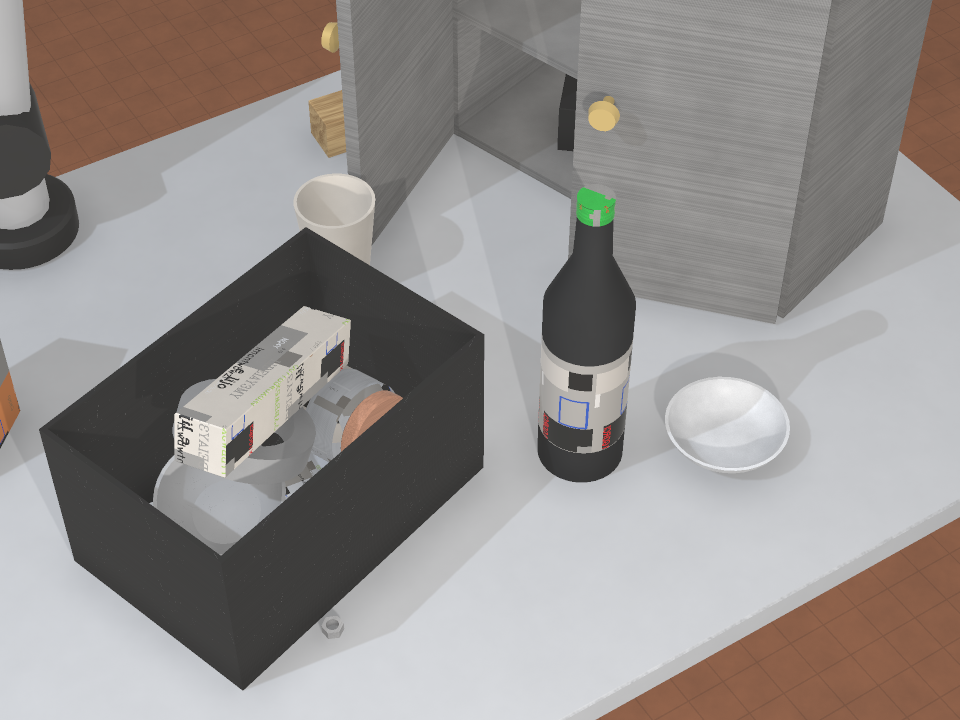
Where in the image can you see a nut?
[330, 622]

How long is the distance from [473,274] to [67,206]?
15.94 inches

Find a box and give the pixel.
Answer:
[261, 391]

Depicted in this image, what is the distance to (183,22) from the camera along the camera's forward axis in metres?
3.419

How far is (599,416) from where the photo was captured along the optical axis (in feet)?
4.996

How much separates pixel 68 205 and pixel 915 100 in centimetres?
193.2

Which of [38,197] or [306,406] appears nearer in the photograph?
[306,406]

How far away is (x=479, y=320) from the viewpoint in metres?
1.720

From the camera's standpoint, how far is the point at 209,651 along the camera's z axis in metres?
1.437

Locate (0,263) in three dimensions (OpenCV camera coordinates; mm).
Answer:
(-465, -94, 1755)

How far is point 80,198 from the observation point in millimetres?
1836

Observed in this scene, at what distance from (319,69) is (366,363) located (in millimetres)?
1798

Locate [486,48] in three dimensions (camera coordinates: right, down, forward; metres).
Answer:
(0.007, -0.321, 1.861)

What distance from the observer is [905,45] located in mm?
1619

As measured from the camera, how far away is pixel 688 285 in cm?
170.7

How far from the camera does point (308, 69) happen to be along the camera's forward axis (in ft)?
10.900

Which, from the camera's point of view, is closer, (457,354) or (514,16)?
(457,354)

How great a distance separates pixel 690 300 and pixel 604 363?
0.271 meters

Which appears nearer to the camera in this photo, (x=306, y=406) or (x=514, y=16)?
(x=306, y=406)
